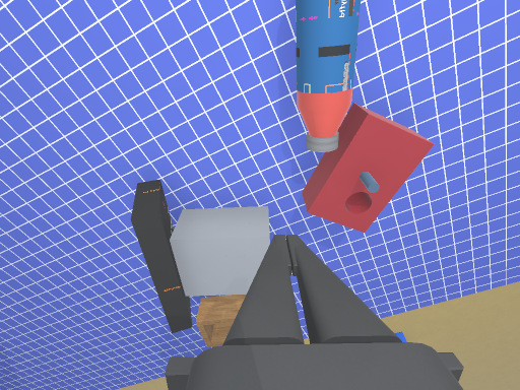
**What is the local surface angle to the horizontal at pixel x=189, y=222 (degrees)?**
Around 90°.

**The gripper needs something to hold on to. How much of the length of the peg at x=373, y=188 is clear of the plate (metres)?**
Around 0.024 m.

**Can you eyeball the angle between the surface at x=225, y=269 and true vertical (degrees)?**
Around 90°.

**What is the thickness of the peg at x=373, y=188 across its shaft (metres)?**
Around 0.010 m.

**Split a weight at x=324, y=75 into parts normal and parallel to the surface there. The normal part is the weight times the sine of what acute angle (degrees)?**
Around 78°.

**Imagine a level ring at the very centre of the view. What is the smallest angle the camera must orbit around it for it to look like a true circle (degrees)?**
Around 31°.

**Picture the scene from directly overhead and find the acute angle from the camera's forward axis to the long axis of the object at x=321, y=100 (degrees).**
Around 5°.

